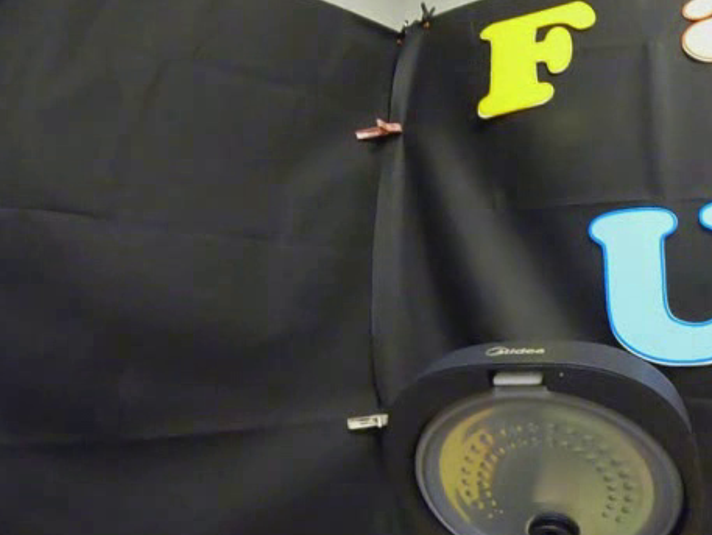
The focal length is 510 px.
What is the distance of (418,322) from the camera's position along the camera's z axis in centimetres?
109.4

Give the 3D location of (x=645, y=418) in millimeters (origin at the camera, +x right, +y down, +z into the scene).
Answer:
(171, 104, 249)

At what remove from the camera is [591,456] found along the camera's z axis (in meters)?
0.29

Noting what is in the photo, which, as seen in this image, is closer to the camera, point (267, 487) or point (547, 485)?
point (547, 485)

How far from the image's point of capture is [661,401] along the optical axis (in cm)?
24.0

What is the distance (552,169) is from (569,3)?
1.639ft

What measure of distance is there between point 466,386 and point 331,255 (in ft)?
2.63

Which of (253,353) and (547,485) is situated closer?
(547,485)

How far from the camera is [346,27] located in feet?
3.92

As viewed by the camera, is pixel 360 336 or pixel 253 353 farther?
pixel 360 336

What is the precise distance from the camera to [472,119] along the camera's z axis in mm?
1081

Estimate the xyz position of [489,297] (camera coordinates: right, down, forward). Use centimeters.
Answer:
(26.0, 6.5, 94.1)

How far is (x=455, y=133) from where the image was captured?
3.638 ft

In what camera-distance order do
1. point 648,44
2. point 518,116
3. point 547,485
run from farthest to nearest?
point 518,116 → point 648,44 → point 547,485

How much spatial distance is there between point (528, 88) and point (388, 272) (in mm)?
552

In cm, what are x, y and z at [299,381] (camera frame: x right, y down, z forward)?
(-12.2, 24.7, 98.8)

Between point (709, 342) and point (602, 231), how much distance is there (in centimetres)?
29.5

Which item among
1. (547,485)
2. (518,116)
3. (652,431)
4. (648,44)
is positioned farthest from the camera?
(518,116)

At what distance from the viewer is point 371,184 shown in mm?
1192

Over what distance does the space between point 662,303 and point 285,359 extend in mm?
715

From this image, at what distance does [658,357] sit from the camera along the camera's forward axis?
0.69 meters

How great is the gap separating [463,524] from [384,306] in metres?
0.78

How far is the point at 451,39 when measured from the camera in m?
1.19
